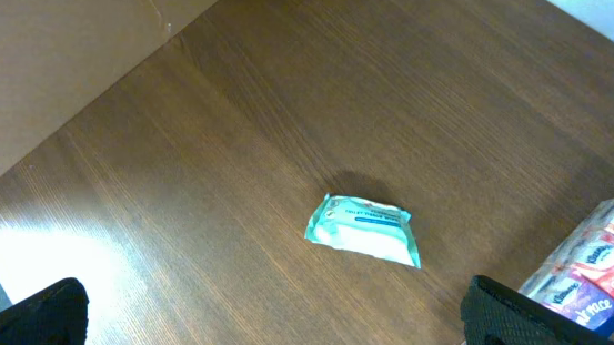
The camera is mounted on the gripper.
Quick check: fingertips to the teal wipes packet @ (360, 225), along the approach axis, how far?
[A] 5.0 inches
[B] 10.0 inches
[B]

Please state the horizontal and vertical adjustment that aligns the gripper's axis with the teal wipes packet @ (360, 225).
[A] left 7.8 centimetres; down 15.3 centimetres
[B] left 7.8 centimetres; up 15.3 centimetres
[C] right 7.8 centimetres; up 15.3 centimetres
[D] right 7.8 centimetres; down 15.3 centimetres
[D]

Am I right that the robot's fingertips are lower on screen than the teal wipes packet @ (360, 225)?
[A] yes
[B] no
[A]

